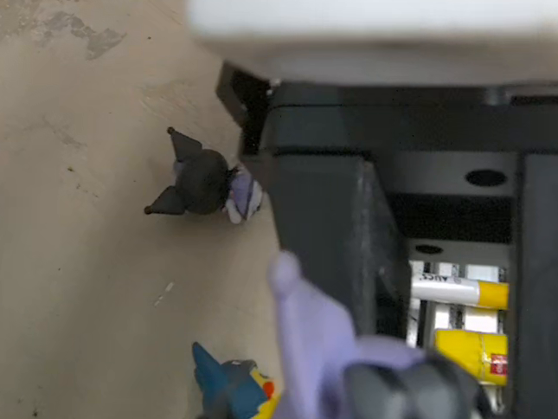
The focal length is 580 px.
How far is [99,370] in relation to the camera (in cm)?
34.1

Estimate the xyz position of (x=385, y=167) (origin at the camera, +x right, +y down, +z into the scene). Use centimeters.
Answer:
(2.2, -0.8, 11.6)

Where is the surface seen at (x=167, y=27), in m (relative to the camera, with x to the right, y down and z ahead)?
(-0.084, -0.133, 0.451)

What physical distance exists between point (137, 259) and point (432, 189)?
0.274 metres

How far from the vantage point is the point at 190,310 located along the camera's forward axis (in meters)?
0.355

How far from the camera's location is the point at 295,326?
0.077m

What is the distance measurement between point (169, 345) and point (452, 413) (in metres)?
0.286

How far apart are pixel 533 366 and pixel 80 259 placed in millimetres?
308

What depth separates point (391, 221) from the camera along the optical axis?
12.9 centimetres

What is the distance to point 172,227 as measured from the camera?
37.8 cm

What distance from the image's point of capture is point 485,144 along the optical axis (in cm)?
10.4

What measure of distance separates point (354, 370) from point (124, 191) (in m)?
0.333

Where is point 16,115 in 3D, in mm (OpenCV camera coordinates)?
(-171, -62, 411)

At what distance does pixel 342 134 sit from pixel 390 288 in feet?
0.103

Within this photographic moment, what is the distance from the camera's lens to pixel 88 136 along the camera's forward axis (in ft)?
1.331

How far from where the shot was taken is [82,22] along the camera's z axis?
1.479 feet

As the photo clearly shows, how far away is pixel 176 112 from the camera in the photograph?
416mm
